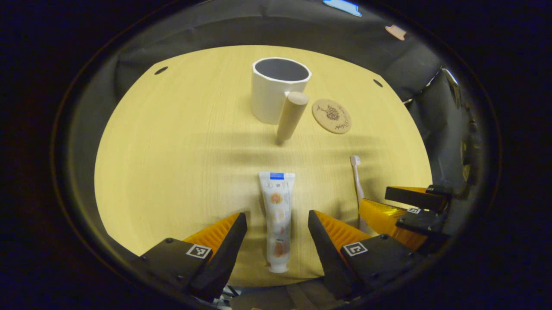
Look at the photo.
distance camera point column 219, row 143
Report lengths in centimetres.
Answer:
approx. 20.3 centimetres
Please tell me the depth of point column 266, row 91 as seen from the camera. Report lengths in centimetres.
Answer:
approx. 15.7 centimetres
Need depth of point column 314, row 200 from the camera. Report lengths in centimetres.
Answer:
approx. 19.7 centimetres
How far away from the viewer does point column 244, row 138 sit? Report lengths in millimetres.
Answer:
approx. 213 millimetres
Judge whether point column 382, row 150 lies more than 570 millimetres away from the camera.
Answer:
no
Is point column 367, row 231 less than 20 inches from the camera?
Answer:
yes
